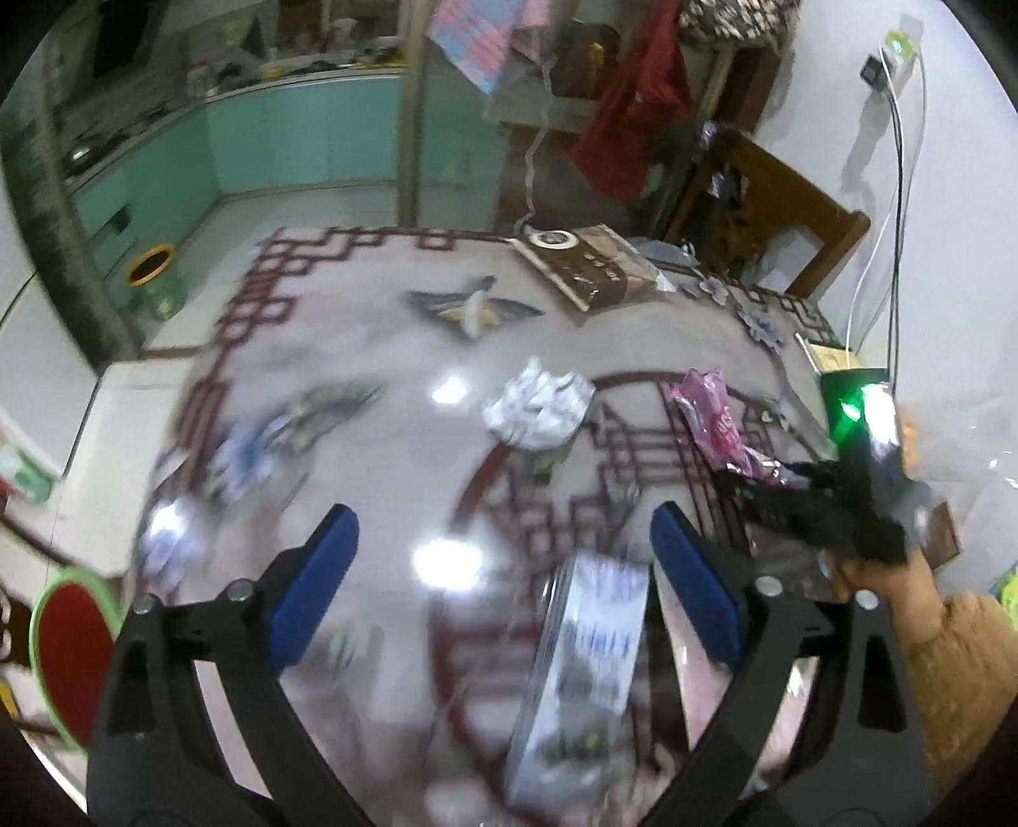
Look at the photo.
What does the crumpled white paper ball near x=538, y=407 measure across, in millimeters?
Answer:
Roughly 58 mm.
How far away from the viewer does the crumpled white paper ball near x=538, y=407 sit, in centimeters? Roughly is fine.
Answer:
Roughly 26 cm.
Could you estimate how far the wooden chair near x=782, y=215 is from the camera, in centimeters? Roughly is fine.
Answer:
Roughly 55 cm.
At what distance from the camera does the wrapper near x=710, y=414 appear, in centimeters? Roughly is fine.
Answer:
Roughly 29 cm.
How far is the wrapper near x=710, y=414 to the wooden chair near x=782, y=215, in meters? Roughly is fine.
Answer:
Roughly 0.58 m.
